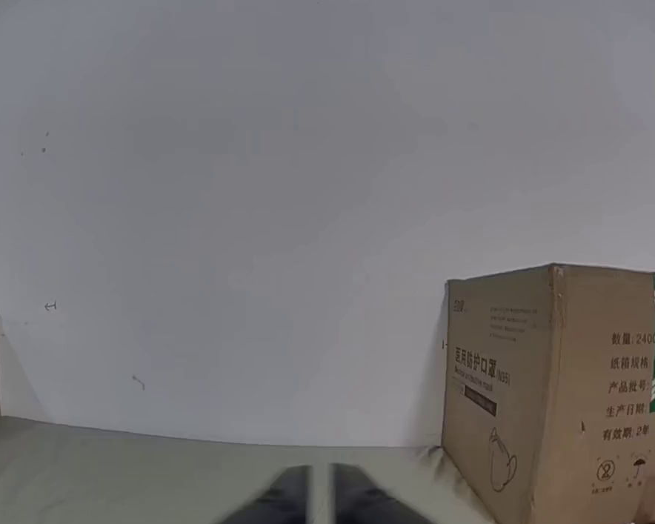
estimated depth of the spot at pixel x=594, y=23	1.34 m
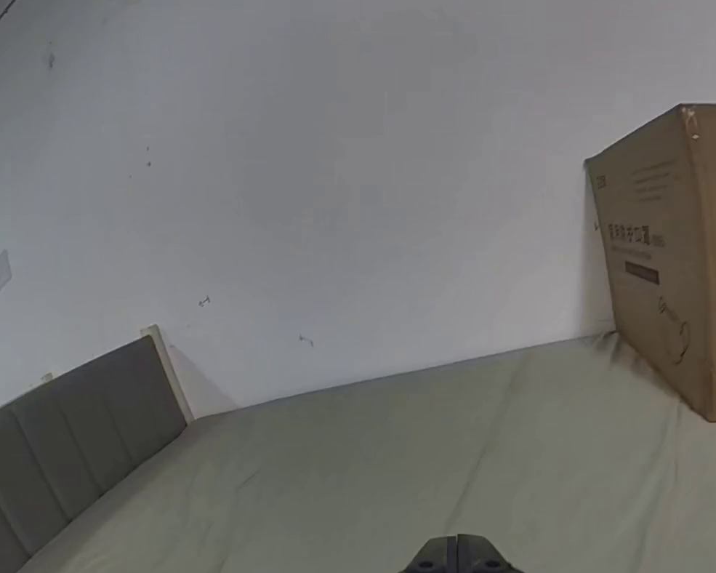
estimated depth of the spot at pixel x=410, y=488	0.58 m
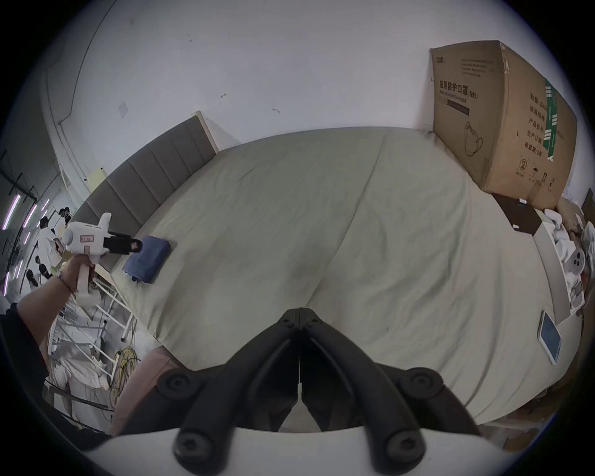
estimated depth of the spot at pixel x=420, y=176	0.43 m
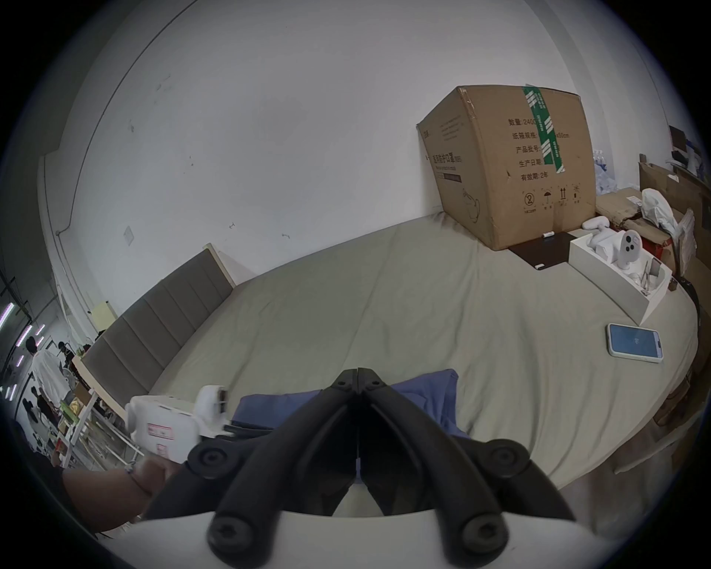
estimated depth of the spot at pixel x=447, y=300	0.46 m
